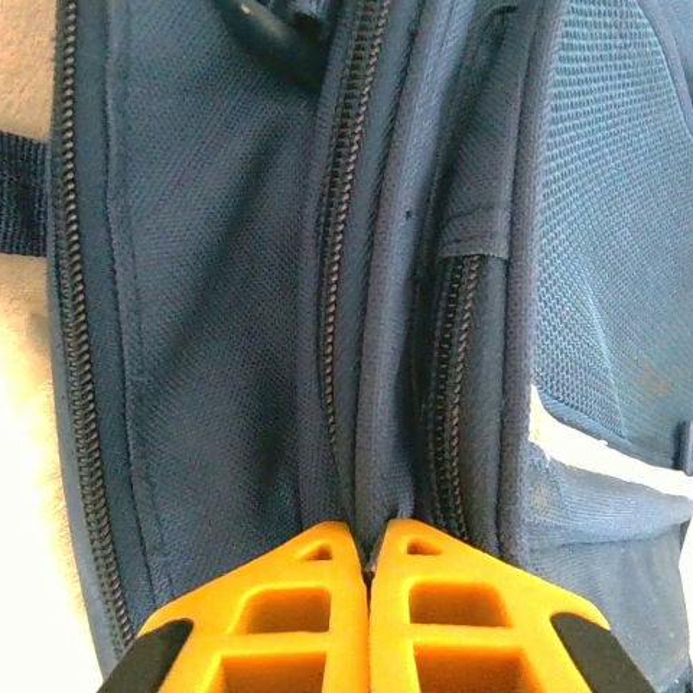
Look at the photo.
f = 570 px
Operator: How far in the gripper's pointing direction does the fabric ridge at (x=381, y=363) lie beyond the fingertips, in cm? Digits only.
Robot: 1.2
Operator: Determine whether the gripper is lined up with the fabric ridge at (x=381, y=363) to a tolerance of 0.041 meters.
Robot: Yes
